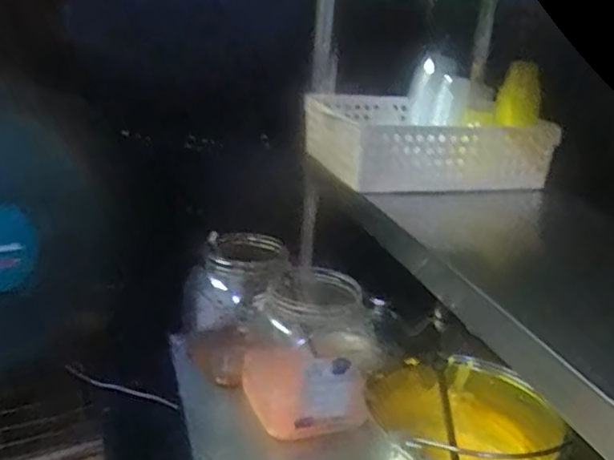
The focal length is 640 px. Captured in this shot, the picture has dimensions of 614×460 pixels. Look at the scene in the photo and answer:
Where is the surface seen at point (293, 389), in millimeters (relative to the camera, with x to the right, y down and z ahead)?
(-16, 192, 771)

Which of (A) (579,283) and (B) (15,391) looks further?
(B) (15,391)

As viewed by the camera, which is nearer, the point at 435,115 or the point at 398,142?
the point at 398,142

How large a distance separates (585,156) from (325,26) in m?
0.395

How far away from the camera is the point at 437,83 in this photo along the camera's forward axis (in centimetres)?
88.7

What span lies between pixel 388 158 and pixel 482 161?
0.135 m

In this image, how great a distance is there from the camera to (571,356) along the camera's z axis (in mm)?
820

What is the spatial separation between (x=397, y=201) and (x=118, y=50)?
2.099 feet

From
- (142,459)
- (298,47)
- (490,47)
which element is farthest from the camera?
(142,459)

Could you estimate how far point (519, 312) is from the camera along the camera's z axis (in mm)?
844

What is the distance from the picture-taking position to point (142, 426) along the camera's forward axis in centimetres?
135.2

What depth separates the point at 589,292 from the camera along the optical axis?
0.824 m

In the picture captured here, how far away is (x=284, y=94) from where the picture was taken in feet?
4.313

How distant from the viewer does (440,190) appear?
0.802m

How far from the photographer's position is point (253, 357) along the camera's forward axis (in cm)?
85.9

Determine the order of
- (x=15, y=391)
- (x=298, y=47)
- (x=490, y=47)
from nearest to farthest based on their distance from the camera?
1. (x=490, y=47)
2. (x=298, y=47)
3. (x=15, y=391)

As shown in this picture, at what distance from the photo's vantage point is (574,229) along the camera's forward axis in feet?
2.720

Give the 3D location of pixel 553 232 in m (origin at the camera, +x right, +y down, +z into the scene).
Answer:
(0.321, 0.004, 0.833)

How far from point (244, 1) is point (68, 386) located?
113.0cm

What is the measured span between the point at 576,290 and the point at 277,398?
0.409 meters

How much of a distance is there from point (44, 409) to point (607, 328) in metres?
1.437

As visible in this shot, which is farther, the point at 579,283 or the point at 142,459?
the point at 142,459

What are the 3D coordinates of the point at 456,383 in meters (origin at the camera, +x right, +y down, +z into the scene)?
(0.183, 0.188, 0.781)
